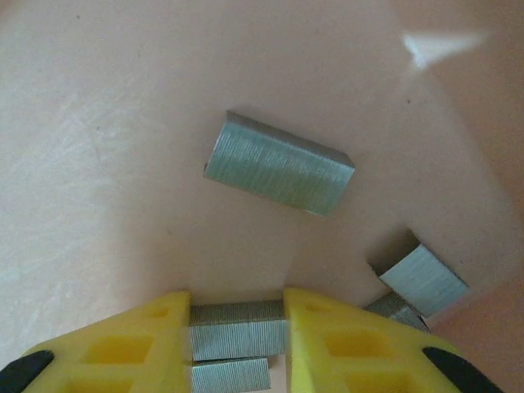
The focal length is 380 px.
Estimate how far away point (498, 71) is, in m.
0.07
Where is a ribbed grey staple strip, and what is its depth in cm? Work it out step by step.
Pixel: (261, 159)
Edge pixels: (216, 143), (344, 190)
Size in pixels = sqrt((344 - 216)**2 + (190 - 143)**2) = 136 px
Physical size ~ 2.6 cm
Distance from the camera = focal length * physical size / size in pixels = 380 * 2.6 / 136 = 7.3 cm
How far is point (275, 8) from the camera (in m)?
0.07
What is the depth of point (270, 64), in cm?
6.9
